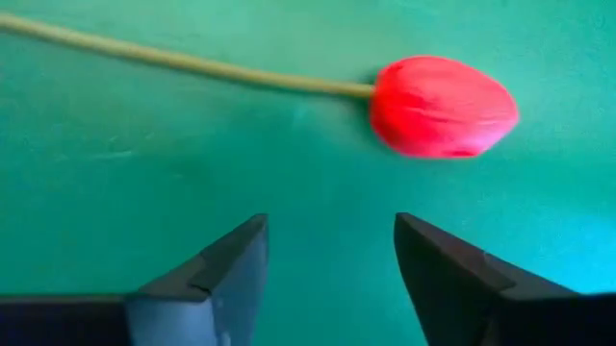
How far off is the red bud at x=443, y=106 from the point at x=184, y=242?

about 11.6 centimeters

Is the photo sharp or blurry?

Somewhat blurry.

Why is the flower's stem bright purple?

It isn't purple; the stem is yellowish-tan.

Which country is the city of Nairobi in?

Nairobi is in Kenya.

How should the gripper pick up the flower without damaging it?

Grip it gently by the stem and avoid squeezing the flower head.

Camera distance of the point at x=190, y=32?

about 11.8 centimeters

